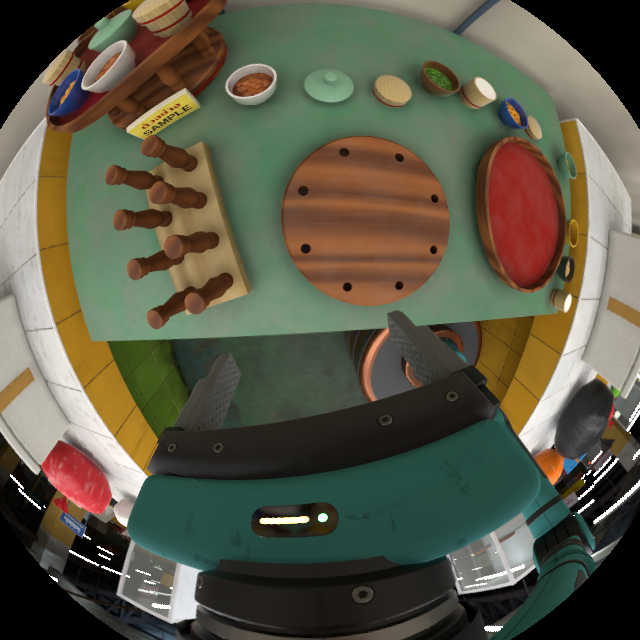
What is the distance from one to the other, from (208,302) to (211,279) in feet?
0.153

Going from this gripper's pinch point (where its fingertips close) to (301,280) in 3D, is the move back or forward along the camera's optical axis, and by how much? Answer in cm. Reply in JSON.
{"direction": "forward", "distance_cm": 20.3}

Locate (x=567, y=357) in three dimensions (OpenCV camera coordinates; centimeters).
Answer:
(87.9, 13.3, 43.6)

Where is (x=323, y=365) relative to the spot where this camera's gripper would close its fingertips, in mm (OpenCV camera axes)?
(28, 249, 1148)

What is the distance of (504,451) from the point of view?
0.032 metres

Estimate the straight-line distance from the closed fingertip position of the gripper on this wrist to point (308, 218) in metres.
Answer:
0.211

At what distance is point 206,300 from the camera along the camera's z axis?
0.732 ft

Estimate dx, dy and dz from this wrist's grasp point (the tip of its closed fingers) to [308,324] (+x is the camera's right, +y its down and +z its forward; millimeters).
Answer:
(-13, -10, 233)

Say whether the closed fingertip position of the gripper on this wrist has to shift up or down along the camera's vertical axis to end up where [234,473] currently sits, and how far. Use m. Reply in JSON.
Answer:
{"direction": "down", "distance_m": 0.023}

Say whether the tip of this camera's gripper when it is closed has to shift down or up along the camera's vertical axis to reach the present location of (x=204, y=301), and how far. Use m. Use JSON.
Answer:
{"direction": "up", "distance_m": 0.038}

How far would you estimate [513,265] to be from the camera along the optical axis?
0.342 metres

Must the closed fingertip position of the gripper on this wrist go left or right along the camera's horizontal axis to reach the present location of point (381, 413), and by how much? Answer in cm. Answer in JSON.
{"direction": "right", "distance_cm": 2.4}

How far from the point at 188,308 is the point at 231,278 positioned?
105 mm

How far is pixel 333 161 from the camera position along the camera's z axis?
0.260 m

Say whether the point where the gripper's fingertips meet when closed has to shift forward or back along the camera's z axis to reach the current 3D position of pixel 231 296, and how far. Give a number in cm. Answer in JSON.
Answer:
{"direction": "forward", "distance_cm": 17.6}

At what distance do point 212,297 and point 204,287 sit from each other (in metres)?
0.016

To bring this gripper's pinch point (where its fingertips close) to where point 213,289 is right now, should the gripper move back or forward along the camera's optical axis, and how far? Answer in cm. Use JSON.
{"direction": "forward", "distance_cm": 9.9}

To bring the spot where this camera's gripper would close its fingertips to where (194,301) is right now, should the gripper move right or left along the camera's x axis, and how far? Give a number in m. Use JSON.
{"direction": "left", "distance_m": 0.128}

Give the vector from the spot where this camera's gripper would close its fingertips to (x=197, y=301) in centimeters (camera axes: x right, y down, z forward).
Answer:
(-12.4, -3.8, 6.4)

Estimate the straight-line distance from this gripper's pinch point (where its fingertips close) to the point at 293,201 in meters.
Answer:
0.224
